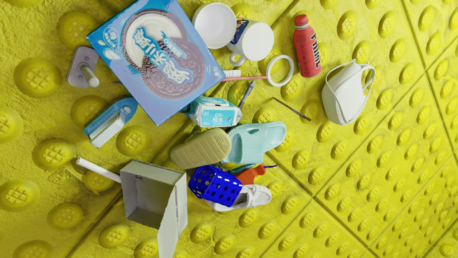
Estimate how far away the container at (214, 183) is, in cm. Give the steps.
Edge pixels: (186, 172), (239, 194)
True span ≈ 15.7 cm
Apparent span = √((239 - 186)² + (194 - 172)²) = 57 px
Focal length ≈ 330 px
Depth = focal length · true span / apparent span = 330 · 15.7 / 57 = 90.9 cm
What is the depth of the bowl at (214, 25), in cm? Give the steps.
Edge pixels: (214, 2), (214, 49)
True span ≈ 11.0 cm
Apparent span = 49 - 2 = 47 px
Depth = focal length · true span / apparent span = 330 · 11.0 / 47 = 77.2 cm
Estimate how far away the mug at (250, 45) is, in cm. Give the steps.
Edge pixels: (238, 18), (238, 66)
True span ≈ 11.9 cm
Apparent span = 66 - 18 = 48 px
Depth = focal length · true span / apparent span = 330 · 11.9 / 48 = 81.8 cm
